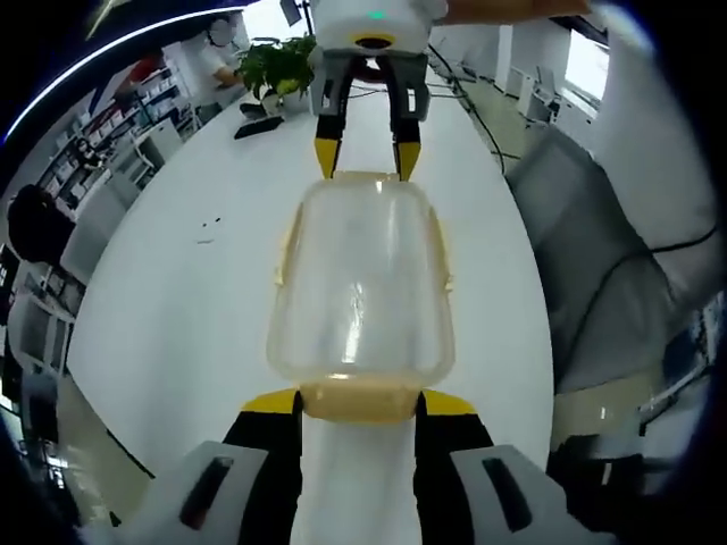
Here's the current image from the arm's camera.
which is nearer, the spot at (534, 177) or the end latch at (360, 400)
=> the end latch at (360, 400)
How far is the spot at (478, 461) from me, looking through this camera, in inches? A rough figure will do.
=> approximately 2 inches
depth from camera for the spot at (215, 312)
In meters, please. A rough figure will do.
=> approximately 0.31 meters
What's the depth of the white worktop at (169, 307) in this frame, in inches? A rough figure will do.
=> approximately 13 inches
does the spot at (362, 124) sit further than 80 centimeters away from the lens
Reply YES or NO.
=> NO
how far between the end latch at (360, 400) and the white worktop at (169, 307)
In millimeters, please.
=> approximately 405 millimeters
